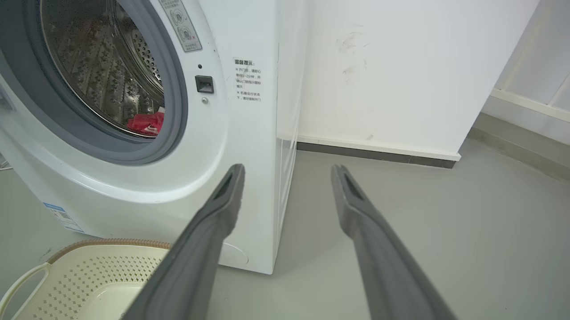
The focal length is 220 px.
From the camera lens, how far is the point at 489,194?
2.650ft

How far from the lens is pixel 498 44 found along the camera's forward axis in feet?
2.20

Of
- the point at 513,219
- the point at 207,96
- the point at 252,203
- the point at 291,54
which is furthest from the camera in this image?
the point at 513,219

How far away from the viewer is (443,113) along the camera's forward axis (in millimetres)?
814

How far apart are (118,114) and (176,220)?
382 mm

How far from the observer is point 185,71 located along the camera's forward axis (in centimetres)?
28.0

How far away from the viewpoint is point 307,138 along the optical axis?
0.97 m

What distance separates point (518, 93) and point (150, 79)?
168.2cm

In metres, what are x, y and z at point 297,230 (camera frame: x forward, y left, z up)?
(0.668, -0.044, -0.224)

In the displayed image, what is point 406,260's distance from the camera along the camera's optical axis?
64 mm

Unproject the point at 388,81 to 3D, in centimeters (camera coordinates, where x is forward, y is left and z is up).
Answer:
(78.0, -37.7, 27.4)

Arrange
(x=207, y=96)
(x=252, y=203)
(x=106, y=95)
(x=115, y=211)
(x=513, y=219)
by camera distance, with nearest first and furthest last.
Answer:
1. (x=207, y=96)
2. (x=252, y=203)
3. (x=115, y=211)
4. (x=106, y=95)
5. (x=513, y=219)

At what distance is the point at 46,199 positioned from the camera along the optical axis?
51.2 cm

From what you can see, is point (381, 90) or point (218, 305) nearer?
point (218, 305)

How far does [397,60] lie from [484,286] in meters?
0.71

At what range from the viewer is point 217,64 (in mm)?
266

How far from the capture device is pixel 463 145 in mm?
1075

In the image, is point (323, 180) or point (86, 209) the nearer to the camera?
point (86, 209)

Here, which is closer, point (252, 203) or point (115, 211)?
point (252, 203)

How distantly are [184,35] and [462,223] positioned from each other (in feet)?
2.98

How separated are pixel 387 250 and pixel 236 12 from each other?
0.786 feet

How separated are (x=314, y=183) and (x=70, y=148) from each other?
0.69m

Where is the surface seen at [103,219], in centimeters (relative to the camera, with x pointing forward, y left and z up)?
(50.8, 42.8, -14.9)
